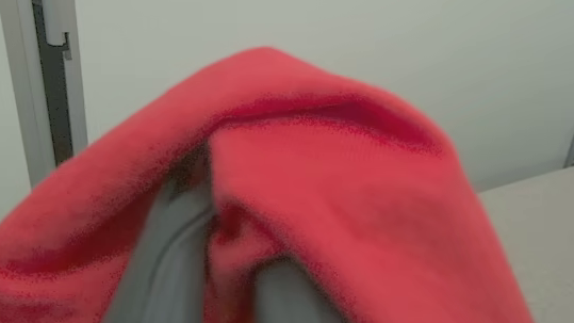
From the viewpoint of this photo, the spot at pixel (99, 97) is 24.0 inches away.
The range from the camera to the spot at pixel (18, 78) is 21.5 inches.
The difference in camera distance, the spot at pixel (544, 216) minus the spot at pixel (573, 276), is 3.3 inches.
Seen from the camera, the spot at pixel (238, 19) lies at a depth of 25.4 inches.
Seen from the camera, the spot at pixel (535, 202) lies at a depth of 23.3 inches.
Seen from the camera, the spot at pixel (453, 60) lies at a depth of 34.9 inches.
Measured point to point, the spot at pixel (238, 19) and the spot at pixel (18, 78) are 10.7 inches apart.
